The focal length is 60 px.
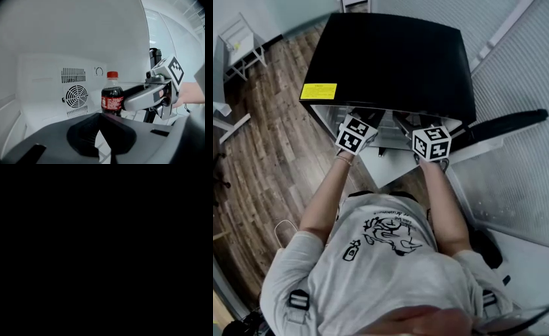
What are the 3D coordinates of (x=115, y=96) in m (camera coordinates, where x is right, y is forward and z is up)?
(0.023, 0.098, -0.025)

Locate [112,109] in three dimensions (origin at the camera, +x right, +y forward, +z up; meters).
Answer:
(0.021, 0.106, -0.055)

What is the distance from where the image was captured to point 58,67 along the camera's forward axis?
14.4 centimetres

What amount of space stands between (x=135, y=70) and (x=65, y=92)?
0.906ft

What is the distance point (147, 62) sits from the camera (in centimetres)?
18.6

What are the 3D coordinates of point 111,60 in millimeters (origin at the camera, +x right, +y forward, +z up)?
(45, 279, 106)

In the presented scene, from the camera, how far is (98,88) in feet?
0.900

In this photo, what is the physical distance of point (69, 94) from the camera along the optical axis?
0.169m

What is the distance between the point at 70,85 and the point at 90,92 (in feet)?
0.300

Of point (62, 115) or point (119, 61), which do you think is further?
point (119, 61)

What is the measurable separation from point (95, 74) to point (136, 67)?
17.7 cm

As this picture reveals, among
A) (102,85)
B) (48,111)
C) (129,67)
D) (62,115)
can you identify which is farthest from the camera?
(102,85)

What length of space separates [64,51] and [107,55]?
170mm

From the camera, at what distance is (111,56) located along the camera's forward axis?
0.247 m

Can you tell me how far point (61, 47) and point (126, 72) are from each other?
259mm

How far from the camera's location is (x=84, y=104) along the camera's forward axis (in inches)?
8.35

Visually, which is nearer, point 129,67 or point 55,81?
point 55,81

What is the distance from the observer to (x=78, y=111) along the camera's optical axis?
7.70 inches

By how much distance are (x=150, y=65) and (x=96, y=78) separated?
0.234 m

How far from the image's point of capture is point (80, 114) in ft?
0.659

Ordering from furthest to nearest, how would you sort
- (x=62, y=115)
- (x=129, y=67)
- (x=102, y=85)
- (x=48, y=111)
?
(x=102, y=85) → (x=129, y=67) → (x=62, y=115) → (x=48, y=111)

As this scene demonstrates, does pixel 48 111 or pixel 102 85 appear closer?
pixel 48 111

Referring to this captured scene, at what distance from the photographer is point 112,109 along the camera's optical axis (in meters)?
0.108
